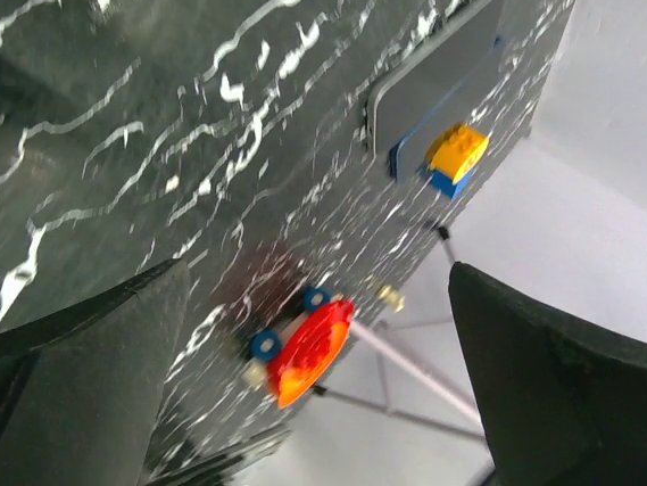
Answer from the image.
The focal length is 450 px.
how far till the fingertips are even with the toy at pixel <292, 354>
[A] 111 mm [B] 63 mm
B
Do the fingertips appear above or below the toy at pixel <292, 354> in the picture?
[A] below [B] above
B
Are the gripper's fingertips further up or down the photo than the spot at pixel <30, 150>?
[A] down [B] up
A
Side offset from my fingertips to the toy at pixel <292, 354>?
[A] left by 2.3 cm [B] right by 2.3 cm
A
